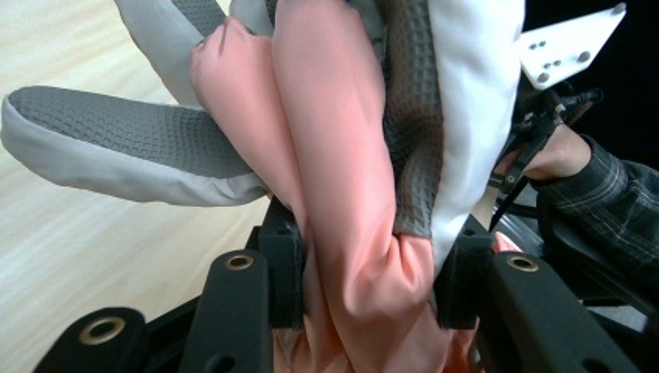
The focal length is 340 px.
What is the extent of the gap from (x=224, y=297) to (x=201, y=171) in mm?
39

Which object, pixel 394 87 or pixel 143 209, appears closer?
pixel 394 87

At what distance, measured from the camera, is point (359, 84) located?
0.072 metres

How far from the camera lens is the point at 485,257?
0.076 meters

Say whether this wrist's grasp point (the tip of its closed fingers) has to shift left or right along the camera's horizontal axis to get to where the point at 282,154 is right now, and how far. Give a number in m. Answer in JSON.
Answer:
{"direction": "left", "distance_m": 0.021}

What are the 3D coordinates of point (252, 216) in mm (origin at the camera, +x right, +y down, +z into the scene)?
(-63, 24, 274)

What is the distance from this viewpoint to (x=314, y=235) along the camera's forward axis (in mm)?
80

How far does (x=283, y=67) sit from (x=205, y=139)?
1.29 inches

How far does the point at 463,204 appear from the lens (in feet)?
0.242

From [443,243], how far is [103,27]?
33.6 centimetres

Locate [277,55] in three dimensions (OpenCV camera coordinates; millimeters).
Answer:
(-11, -29, 73)

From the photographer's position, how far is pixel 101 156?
79 mm

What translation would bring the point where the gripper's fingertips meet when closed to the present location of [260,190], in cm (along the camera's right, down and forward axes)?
(-2.9, -0.6, -1.9)

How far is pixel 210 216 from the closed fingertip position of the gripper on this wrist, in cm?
17.8

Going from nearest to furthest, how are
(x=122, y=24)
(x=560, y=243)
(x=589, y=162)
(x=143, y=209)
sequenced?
(x=143, y=209) < (x=122, y=24) < (x=589, y=162) < (x=560, y=243)

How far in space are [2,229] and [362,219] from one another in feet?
0.786

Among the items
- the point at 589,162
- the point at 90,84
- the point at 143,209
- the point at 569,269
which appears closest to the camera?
the point at 143,209

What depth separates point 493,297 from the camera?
69mm

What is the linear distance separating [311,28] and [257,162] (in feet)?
0.105

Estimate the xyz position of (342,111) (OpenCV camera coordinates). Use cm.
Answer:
(0.3, -1.6, 7.1)

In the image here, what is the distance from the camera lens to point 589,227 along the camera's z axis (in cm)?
36.8

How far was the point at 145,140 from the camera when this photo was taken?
0.278 feet

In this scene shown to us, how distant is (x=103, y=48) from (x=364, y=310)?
31.3cm

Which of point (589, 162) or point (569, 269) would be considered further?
point (569, 269)

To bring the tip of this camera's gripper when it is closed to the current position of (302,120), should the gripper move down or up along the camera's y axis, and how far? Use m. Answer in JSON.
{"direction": "up", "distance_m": 0.022}

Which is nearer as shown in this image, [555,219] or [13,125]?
[13,125]

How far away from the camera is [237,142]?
8.1cm
